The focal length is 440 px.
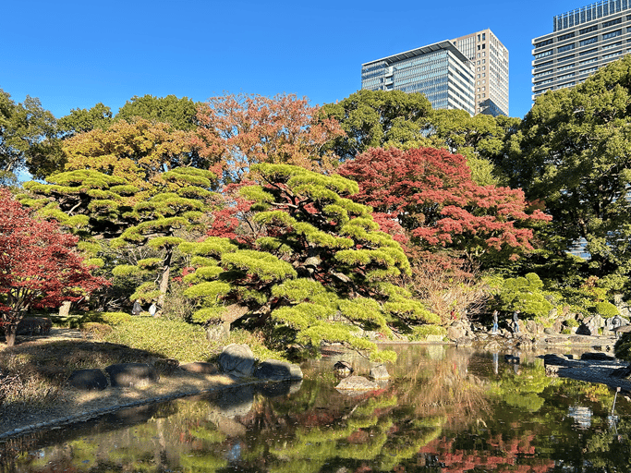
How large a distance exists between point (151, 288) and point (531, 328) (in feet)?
60.3

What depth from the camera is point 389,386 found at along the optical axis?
10518mm

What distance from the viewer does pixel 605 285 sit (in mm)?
21921

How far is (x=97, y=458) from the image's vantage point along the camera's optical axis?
5552 mm

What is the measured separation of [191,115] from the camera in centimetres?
3343

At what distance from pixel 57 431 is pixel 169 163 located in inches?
860

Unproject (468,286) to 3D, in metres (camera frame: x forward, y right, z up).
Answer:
(20.37, 7.08, -2.32)

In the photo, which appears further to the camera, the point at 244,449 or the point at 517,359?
the point at 517,359

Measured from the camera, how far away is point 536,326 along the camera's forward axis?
73.6 ft

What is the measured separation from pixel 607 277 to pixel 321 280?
16.8 m

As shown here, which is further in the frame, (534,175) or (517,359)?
(534,175)

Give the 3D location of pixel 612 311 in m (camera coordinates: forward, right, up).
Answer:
(21.94, 14.74, -3.74)

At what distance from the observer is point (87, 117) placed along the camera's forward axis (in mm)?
32482

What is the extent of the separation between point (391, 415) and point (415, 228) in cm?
1367

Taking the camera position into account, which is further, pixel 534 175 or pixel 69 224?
pixel 534 175

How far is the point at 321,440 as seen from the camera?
21.6 feet

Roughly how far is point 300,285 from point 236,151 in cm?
1446

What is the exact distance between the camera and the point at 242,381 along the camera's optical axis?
10530 mm

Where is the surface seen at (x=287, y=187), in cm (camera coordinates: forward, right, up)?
(1190, -75, 133)

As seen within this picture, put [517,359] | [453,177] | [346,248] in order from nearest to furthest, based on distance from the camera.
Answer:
[346,248], [517,359], [453,177]

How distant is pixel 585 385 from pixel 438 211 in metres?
11.6

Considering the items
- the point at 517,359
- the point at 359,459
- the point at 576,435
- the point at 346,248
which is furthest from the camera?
the point at 517,359

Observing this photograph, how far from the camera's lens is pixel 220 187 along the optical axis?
24651 millimetres
